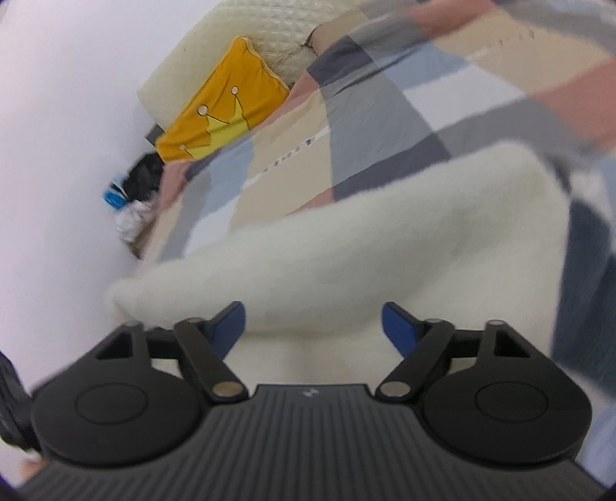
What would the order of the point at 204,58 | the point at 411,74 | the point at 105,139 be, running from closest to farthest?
1. the point at 411,74
2. the point at 204,58
3. the point at 105,139

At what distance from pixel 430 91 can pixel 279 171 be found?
1.091ft

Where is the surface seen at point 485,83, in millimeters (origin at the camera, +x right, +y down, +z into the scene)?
(281, -253, 352)

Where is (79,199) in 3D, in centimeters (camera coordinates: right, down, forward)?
(-122.8, -20.9, 112.7)

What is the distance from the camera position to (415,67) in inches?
20.43

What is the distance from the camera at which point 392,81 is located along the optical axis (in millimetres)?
530

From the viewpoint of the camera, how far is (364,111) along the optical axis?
50.5 centimetres

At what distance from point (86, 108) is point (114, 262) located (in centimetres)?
92.9

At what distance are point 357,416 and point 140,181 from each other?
4.934ft

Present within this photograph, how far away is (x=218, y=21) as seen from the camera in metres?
0.829

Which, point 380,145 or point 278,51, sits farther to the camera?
point 278,51

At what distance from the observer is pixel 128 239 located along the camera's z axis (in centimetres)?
122.1

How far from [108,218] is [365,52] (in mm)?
1423

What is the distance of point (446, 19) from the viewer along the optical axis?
1.672 feet

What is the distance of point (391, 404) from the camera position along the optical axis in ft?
0.176

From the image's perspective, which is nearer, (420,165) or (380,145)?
(420,165)

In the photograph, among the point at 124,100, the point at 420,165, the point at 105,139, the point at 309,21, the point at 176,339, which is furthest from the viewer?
the point at 105,139

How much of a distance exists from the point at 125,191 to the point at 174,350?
1523mm

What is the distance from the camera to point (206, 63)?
3.106ft

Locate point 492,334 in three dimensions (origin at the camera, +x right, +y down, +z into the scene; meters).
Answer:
(0.057, 0.030, 0.074)

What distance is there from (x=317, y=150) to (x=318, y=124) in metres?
0.114

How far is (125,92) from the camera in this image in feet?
3.594

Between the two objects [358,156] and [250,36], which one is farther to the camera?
[250,36]
